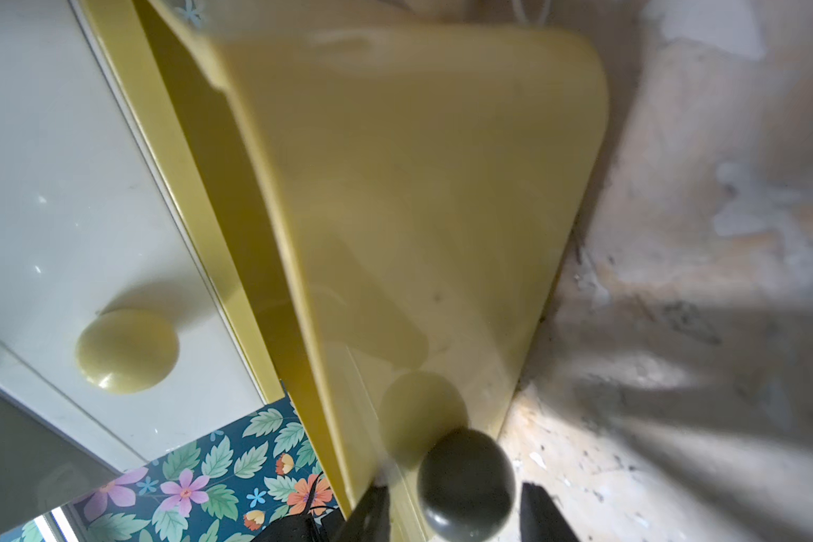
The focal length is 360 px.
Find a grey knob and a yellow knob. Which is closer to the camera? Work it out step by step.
Grey knob: pixel (465, 475), depth: about 9.0 cm
Yellow knob: pixel (127, 347), depth: about 12.1 cm
Depths: 9.0 < 12.1
Answer: grey knob
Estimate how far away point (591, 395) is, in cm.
9.8
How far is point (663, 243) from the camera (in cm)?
7.0
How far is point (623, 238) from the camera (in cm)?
7.7
